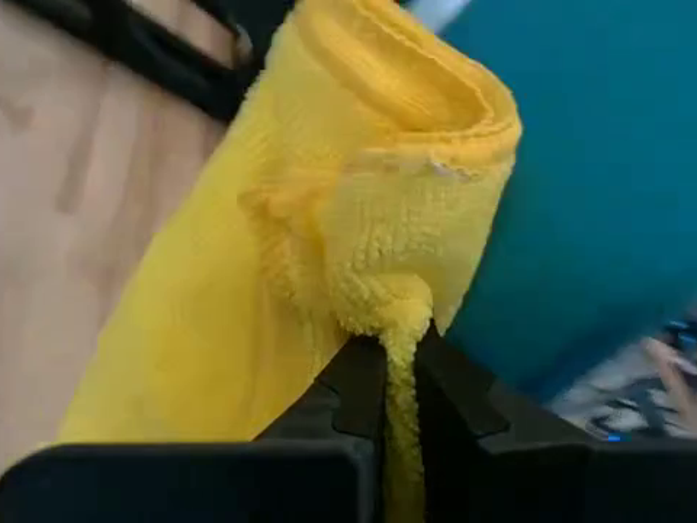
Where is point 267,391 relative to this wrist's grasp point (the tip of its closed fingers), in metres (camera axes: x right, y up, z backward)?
(-0.030, -0.011, 0.000)

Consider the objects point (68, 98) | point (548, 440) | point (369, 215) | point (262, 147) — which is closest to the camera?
point (548, 440)

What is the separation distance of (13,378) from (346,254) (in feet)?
0.859

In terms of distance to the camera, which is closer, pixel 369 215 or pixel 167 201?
pixel 369 215

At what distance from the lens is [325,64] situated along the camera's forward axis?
0.372 feet

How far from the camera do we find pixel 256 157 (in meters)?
0.121

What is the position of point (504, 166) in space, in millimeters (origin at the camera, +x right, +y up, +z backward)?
(33, 20, -101)

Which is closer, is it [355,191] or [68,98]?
[355,191]

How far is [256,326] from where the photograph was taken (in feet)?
0.374

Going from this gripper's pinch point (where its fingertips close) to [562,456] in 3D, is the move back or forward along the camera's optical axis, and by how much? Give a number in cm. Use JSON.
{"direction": "back", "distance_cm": 6.9}

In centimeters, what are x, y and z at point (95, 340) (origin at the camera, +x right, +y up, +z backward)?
(-16.5, -5.2, -30.8)

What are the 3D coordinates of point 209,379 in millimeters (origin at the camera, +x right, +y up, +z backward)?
(-34, -29, -117)

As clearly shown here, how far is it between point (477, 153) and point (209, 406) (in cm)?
8.5

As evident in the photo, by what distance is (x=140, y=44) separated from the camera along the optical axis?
0.444 m

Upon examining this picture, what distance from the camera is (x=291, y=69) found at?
0.392 ft

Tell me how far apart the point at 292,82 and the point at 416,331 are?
2.74 inches

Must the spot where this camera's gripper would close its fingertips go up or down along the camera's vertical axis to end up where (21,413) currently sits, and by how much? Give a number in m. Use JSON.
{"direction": "down", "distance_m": 0.065}

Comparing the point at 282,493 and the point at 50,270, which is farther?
the point at 50,270

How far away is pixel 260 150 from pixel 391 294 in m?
0.054

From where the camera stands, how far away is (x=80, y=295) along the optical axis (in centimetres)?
31.6

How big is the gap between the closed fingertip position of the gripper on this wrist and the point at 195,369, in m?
0.051

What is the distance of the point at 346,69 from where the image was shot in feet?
0.361

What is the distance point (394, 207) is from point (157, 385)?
0.252 ft

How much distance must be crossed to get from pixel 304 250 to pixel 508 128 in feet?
0.170

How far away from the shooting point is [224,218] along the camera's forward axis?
12.1 cm

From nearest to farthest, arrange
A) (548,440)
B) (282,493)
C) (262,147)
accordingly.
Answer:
(282,493)
(548,440)
(262,147)

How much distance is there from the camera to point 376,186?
96 mm
